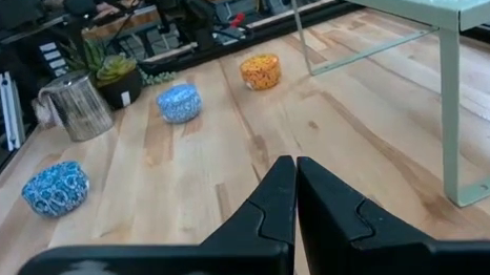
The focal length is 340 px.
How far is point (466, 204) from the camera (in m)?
0.254
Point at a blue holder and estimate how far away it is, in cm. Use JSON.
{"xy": [56, 190], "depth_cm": 36.3}
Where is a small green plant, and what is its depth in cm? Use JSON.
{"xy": [119, 65], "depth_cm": 60.8}
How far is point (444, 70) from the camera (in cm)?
21.7
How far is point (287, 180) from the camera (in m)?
0.087
